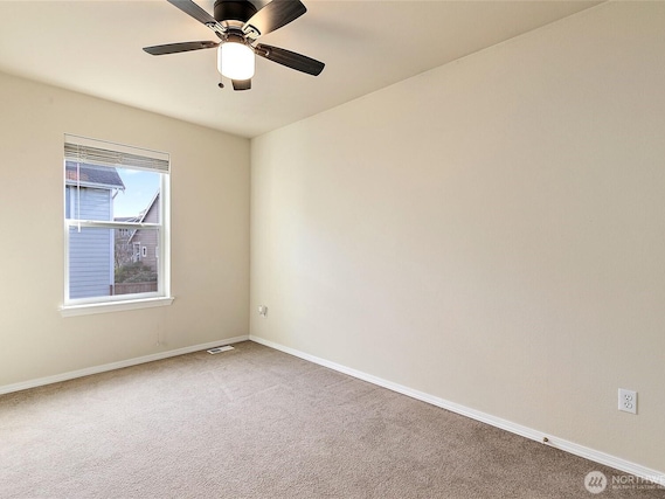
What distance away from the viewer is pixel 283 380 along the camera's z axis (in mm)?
3117

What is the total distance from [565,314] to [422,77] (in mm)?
1950

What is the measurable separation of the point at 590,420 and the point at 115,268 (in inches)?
155

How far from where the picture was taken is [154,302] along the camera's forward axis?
357 cm

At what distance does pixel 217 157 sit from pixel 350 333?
2.53 metres

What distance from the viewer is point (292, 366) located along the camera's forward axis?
137 inches

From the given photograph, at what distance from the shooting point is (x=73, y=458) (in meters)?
1.92

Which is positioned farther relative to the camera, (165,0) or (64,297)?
(64,297)

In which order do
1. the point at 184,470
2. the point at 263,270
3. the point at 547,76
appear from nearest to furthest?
the point at 184,470, the point at 547,76, the point at 263,270

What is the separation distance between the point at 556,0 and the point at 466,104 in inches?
27.9

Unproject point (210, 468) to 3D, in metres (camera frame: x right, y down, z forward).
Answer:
(-0.66, 1.18, 1.88)

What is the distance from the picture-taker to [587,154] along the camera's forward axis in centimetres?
206

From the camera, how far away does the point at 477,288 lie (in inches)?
98.5

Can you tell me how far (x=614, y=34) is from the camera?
6.48ft

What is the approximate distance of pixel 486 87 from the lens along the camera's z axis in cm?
244

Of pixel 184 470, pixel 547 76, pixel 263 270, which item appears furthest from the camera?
pixel 263 270

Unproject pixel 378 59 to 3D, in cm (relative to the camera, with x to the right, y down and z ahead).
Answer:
(32, -137, 254)

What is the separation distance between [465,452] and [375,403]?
2.51 feet

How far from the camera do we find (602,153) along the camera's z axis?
6.62 feet

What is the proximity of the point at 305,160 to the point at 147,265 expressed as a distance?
6.59ft

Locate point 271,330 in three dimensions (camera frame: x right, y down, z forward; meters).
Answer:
(-0.73, 0.96, 4.15)

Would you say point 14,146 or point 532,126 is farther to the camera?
point 14,146

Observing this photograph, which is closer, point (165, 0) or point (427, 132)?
point (165, 0)
